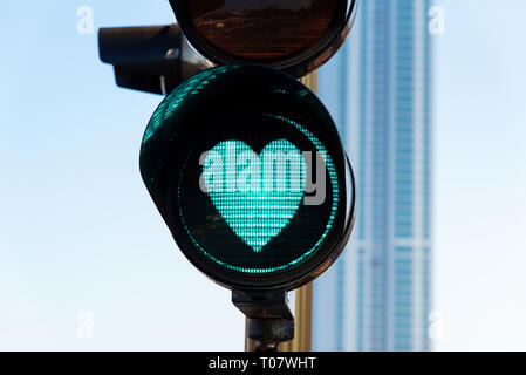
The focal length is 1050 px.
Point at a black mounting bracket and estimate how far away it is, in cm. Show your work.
Position in the image: (266, 318)
Opposite edges: (251, 291), (277, 349)
Apparent size = √((277 - 251)² + (349 - 291)²) = 64 px
Actual size ≈ 8.4 cm
Distance from the camera = focal length · actual size / apparent size = 1050 · 8.4 / 64 = 137.8 cm
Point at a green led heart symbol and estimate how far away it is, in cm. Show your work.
Position in the image: (254, 188)
Opposite edges: (220, 143), (285, 226)
Apparent size = √((285 - 220)² + (226 - 143)²) = 105 px
Actual size ≈ 13.4 cm
Distance from the camera = focal length · actual size / apparent size = 1050 · 13.4 / 105 = 134.0 cm
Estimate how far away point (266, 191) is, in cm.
133.4
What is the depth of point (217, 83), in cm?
137.8
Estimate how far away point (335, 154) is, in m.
1.30
